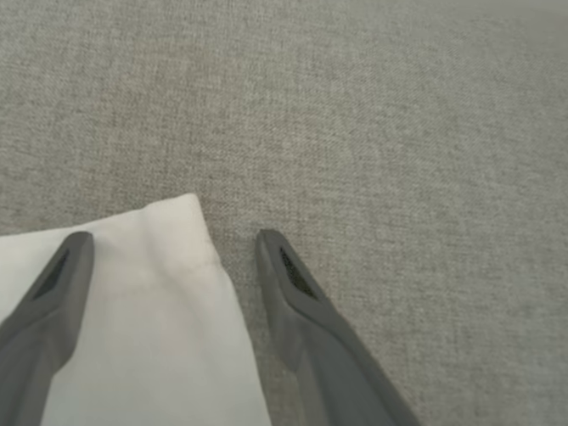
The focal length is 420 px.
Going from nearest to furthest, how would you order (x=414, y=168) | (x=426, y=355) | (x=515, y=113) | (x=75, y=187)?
1. (x=75, y=187)
2. (x=426, y=355)
3. (x=414, y=168)
4. (x=515, y=113)

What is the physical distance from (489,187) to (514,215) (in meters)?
0.013

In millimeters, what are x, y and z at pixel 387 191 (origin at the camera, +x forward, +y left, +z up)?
(147, -33, 7)

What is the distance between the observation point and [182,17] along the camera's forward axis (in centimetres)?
14.1

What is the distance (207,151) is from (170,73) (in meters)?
0.030

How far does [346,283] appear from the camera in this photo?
0.129m

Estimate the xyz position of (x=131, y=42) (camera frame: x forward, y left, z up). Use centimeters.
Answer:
(12.9, 4.9, 5.7)

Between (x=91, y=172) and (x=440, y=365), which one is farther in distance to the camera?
(x=440, y=365)

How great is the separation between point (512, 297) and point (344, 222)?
0.199 feet

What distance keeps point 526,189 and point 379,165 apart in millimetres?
61

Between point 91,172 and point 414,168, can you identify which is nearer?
point 91,172

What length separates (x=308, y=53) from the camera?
0.158 meters

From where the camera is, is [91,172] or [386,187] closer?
[91,172]

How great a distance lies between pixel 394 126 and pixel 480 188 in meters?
0.037

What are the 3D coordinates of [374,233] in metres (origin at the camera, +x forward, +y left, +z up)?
(0.139, -0.027, -0.006)

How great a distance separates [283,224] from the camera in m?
0.127

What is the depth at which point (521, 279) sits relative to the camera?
0.157 m

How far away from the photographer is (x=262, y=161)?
0.437ft

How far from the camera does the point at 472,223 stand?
157 millimetres

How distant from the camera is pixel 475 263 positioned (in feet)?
0.496

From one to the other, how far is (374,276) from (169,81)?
3.45 inches

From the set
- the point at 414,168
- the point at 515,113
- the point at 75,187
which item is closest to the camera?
the point at 75,187

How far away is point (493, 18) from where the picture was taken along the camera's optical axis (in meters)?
0.200
